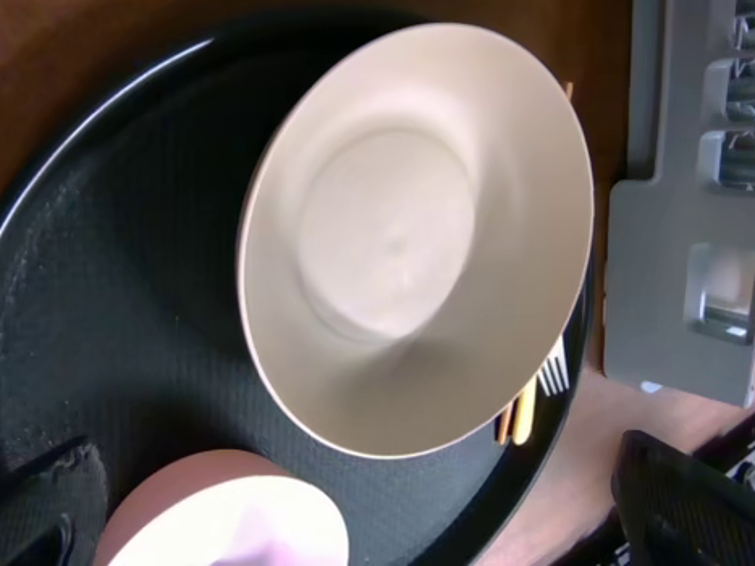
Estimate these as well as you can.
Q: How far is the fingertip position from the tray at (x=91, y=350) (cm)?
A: 17.3
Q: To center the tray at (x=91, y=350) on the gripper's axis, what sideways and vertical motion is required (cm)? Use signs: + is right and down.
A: (-11.6, 5.5)
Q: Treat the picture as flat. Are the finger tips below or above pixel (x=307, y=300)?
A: below
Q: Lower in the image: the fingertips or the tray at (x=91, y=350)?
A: the fingertips
